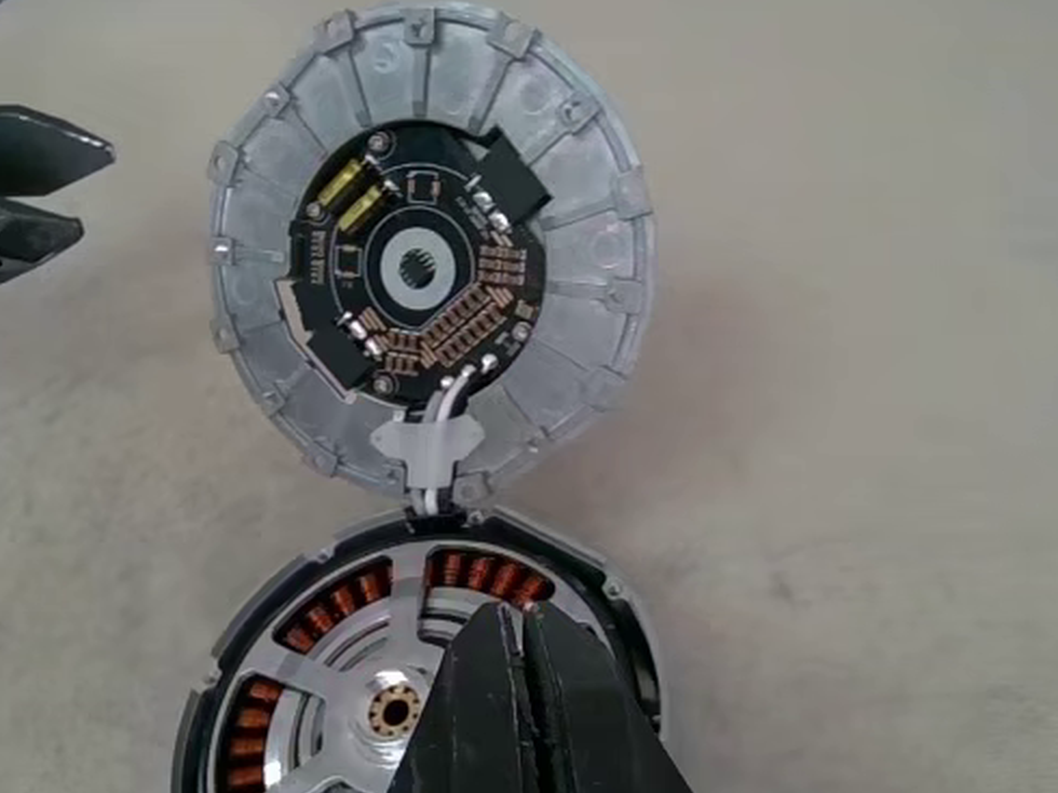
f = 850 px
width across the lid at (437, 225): 8.1 centimeters
